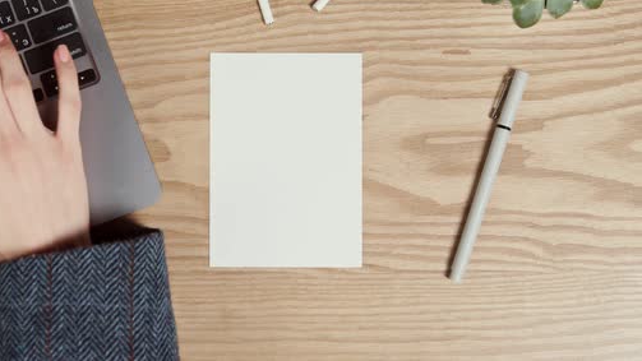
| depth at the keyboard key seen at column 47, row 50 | 70 cm |
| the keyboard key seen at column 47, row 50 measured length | 4 cm |
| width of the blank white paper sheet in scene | 10 cm |
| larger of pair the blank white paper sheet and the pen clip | the blank white paper sheet |
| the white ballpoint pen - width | 1 cm |
